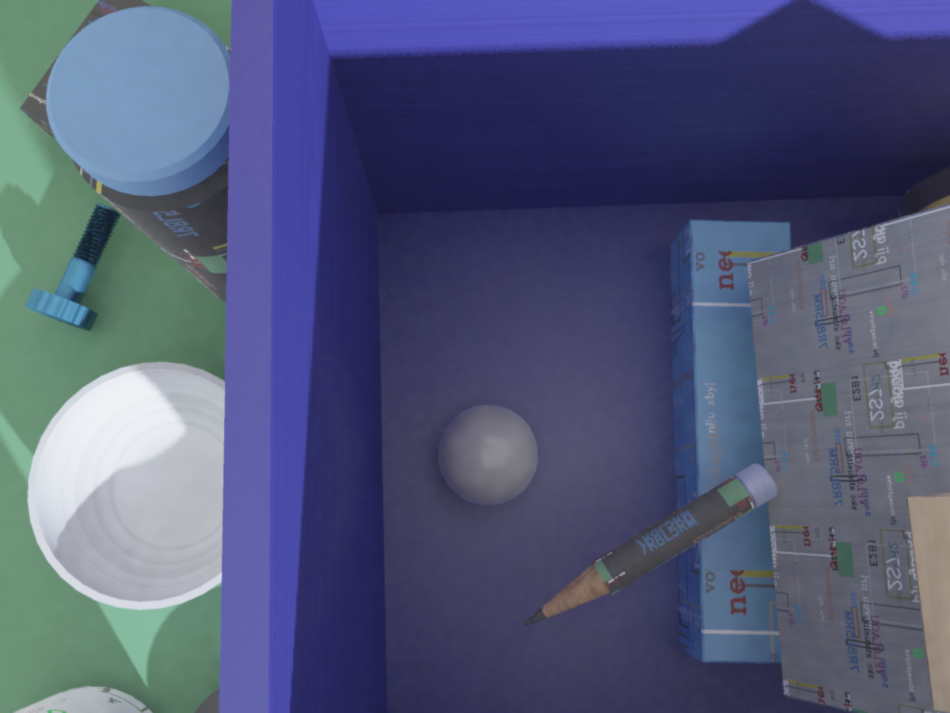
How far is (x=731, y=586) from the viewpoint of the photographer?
0.331 m

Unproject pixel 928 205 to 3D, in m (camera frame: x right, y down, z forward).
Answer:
(0.185, -0.062, 0.340)

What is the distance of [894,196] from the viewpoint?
40.5 cm

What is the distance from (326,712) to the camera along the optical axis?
0.213 m

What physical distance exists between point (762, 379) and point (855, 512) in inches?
2.33

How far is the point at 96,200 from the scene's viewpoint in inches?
15.93

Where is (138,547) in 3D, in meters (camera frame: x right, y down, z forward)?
(-0.149, 0.084, 0.367)

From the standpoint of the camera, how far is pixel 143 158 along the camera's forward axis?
246 mm

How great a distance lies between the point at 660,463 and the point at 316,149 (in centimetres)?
22.3

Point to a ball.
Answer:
[488,455]

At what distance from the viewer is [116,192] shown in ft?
0.859

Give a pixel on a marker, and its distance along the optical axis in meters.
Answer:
(665, 539), 0.299 meters

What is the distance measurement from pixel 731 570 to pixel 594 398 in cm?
9.6

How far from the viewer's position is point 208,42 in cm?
25.3

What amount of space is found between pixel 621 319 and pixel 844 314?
0.120 meters

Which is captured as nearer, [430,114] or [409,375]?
[430,114]

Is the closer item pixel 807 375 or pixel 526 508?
pixel 807 375

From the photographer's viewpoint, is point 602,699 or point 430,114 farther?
point 602,699

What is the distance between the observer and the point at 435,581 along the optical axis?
1.209 feet
